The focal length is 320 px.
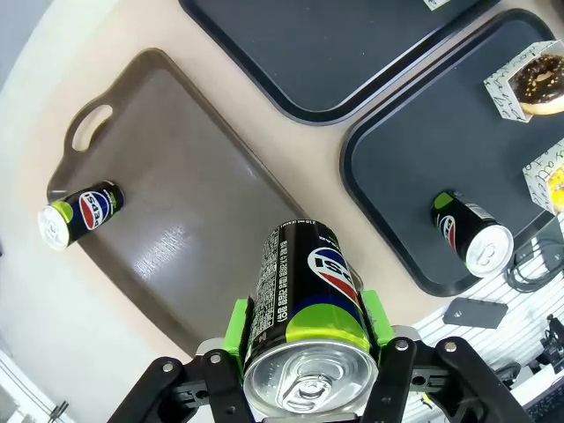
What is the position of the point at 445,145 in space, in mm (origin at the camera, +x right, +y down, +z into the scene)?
(179, -93, 324)

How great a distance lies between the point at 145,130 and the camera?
34.4 cm

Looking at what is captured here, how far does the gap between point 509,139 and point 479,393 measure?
357mm

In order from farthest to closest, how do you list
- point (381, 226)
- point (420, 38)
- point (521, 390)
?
point (521, 390)
point (381, 226)
point (420, 38)

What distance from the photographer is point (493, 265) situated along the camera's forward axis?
0.835 feet

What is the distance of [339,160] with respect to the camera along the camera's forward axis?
13.33 inches

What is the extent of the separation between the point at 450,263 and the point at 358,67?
0.884 ft

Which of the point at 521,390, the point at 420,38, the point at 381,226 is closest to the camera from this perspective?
the point at 420,38

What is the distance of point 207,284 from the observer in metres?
0.422

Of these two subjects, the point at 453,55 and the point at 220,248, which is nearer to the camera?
the point at 453,55

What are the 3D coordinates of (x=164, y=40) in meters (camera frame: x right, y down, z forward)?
(-0.141, -0.214, 0.302)

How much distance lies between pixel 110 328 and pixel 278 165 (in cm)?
41.5

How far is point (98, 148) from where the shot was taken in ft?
1.168

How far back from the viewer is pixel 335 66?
303mm

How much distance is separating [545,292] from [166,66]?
0.855 m

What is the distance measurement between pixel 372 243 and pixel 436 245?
3.34 inches

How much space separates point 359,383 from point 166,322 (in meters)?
0.410

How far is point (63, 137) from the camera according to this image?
1.160 ft

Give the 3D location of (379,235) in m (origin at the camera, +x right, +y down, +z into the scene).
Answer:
(0.111, 0.010, 0.376)

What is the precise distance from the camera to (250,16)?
28.6 cm

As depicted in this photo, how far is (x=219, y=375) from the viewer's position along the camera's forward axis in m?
0.091

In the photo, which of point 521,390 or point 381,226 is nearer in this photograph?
point 381,226

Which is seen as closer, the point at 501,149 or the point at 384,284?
the point at 501,149
